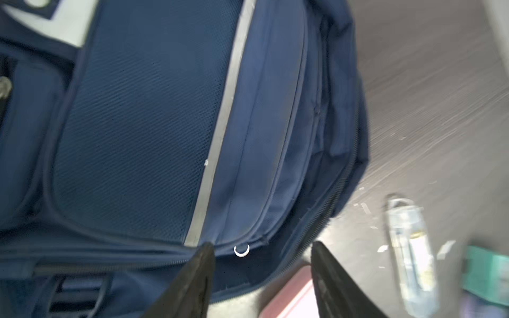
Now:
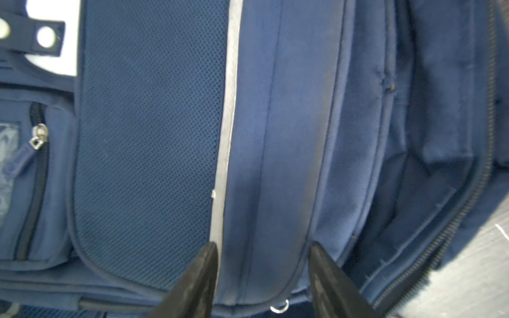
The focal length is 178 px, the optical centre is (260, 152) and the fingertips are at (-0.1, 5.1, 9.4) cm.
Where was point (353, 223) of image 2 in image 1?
[293, 190]
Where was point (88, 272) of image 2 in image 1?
[49, 235]
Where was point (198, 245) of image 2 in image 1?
[187, 202]
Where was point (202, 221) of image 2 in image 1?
[193, 183]
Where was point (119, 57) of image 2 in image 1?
[133, 44]
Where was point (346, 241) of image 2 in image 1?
[289, 202]
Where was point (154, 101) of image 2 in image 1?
[161, 86]
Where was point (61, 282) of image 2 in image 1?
[8, 248]
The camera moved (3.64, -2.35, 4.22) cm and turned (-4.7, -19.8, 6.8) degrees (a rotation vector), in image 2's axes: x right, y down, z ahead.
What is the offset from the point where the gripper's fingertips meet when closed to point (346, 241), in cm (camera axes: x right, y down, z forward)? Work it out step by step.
In image 1: (289, 202)
Lens distortion: small
Corrected for the turn = (289, 202) rotated by (4.7, 19.8, -6.8) degrees = (363, 184)
Parallax in y = 184 - 241 = -57 px
Pixels from centre = 184 - 152 = 32 px
Depth = (focal length * move down - pixels from centre * move ahead) / parallax = (178 * (-2.35) - 32 * 4.22) / (-57) = (-418.3 - 135.04) / (-57) = -553.34 / (-57) = 9.7 cm
Right of the camera: about 4.7 cm
Down from the camera: about 4.5 cm
Offset = (right, down, depth) - fingertips = (4.7, 4.5, 9.7) - (-0.1, 5.1, 9.4) = (4.8, -0.6, 0.3) cm
Is that point where the fingertips would close? maybe
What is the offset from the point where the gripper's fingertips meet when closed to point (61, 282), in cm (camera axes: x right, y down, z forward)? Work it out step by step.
In image 1: (8, 248)
Lens distortion: small
Corrected for the turn = (8, 248) rotated by (4.7, 19.8, -6.8) degrees = (147, 223)
Parallax in x = 147 - 61 = 86 px
Pixels from centre = 147 - 260 = -113 px
Depth = (focal length * move right - pixels from centre * move ahead) / parallax = (178 * 3.64 - (-113) * 4.22) / 86 = (647.92 - (-476.86)) / 86 = 1124.78 / 86 = 13.1 cm
Right of the camera: about -14.6 cm
Down from the camera: about 8.9 cm
Offset = (right, down, depth) - fingertips = (-14.6, 8.9, 13.1) - (-0.1, 5.1, 9.4) = (-14.5, 3.8, 3.7) cm
Is that point where the fingertips would close? no
